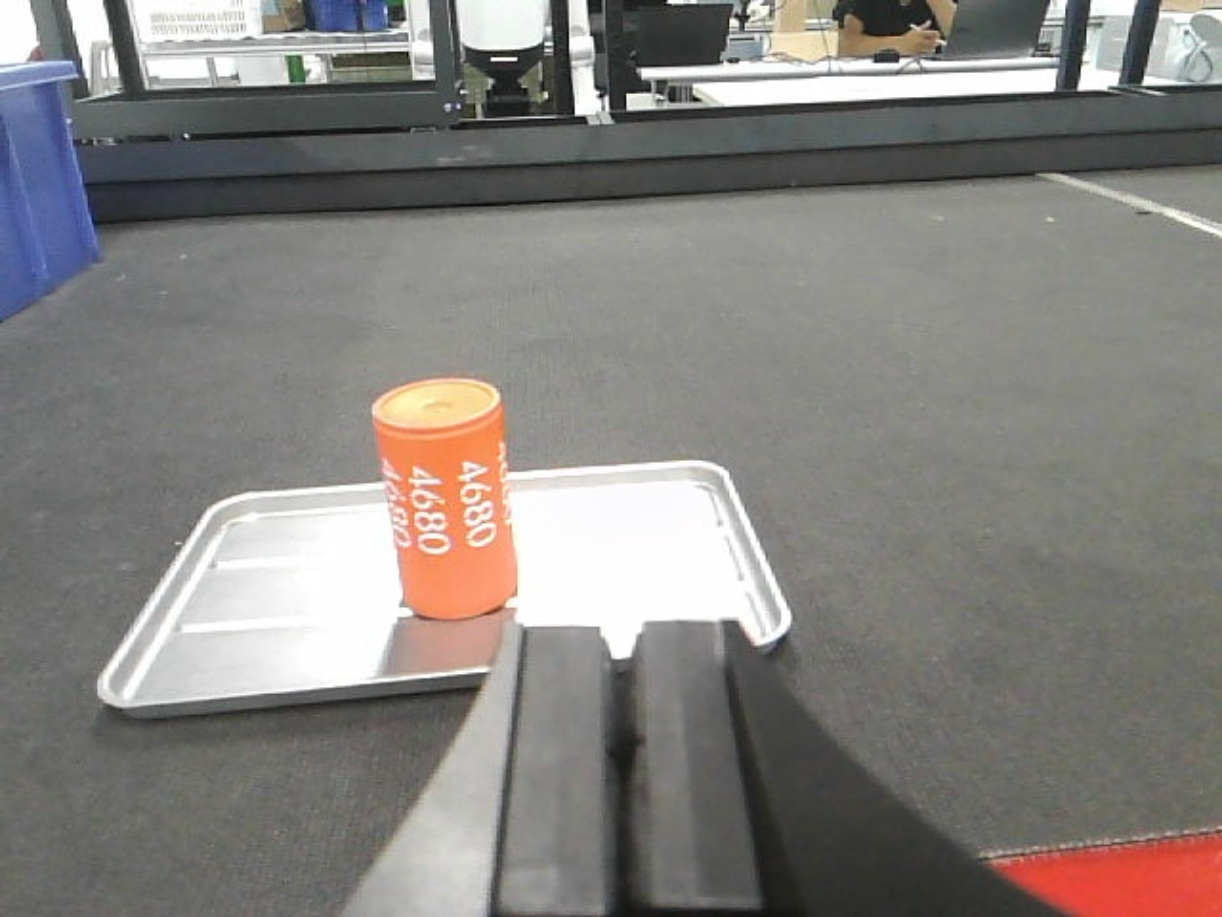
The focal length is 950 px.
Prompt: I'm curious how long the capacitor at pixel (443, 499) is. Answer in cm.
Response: Roughly 9.1 cm at its longest.

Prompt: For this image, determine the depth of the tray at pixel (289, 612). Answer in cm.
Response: Roughly 36.5 cm.

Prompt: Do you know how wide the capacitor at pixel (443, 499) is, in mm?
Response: Close to 44 mm.

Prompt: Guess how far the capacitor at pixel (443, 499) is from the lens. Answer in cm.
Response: Roughly 33.8 cm from the viewpoint.

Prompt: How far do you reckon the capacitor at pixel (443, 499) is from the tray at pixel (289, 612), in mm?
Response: It comes to 82 mm.

